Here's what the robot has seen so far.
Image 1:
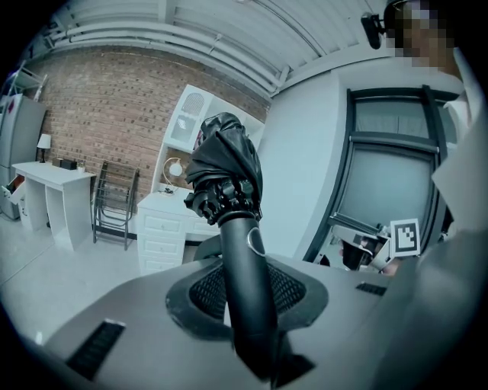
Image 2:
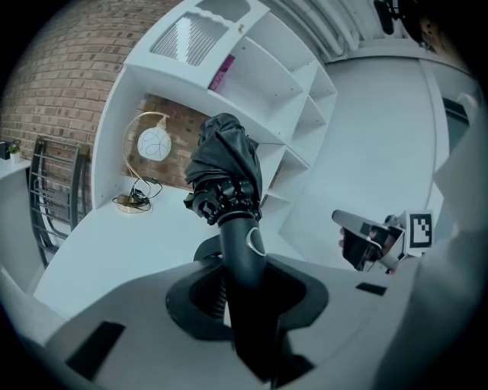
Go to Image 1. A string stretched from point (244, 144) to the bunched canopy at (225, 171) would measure 33 mm.
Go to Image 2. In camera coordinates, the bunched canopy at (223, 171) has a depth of 103 mm.
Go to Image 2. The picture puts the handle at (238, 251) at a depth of 87 mm.
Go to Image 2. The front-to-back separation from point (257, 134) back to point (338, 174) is 101 mm.
